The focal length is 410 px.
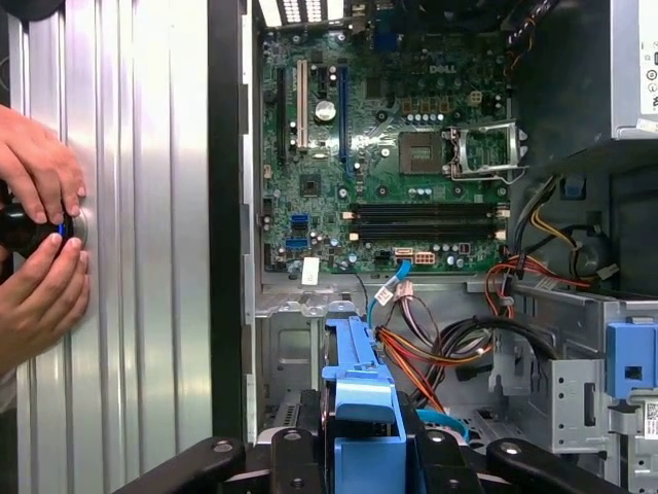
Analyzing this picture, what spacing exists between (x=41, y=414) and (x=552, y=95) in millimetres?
582

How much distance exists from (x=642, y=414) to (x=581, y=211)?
0.22 meters

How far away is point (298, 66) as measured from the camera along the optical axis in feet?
1.28

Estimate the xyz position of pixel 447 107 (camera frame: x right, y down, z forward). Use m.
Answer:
(0.115, -0.141, 0.394)

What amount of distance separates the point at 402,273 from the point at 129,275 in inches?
11.20

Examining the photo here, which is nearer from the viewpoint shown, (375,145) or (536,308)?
(536,308)

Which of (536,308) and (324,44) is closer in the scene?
(536,308)

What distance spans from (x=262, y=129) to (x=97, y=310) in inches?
10.16

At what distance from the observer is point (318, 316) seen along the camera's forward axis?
0.877 ft

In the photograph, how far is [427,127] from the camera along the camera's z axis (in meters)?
0.40

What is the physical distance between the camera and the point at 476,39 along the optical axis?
0.40m

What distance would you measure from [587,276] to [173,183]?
430mm

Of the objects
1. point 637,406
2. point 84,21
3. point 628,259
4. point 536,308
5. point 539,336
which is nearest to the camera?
point 637,406

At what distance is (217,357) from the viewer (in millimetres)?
252

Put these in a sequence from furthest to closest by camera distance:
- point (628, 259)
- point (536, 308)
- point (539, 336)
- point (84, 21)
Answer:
point (84, 21)
point (628, 259)
point (536, 308)
point (539, 336)

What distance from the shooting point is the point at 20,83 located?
42.7cm

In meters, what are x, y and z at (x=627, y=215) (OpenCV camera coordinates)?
(0.284, -0.035, 0.383)

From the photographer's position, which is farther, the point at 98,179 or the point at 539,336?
the point at 98,179

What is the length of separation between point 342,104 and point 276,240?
149 mm

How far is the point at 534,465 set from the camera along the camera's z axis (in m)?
0.10

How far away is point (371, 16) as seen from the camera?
37.5cm

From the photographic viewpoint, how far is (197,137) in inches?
16.68

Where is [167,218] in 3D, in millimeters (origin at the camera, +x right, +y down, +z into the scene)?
(-170, -35, 426)
